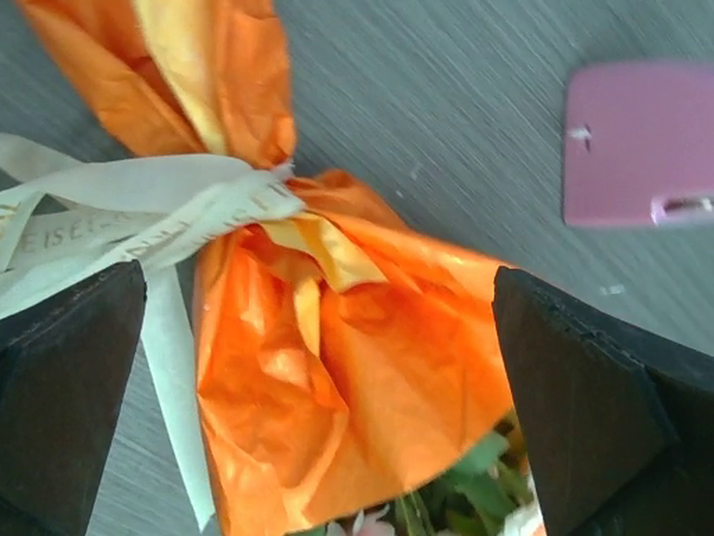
How distant is the orange paper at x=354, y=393 from the gripper fingertips, in centimeters? Number only.
=> 14.6
How distant is the cream ribbon from the gripper fingertips, in centimeters? Number only.
=> 11.7
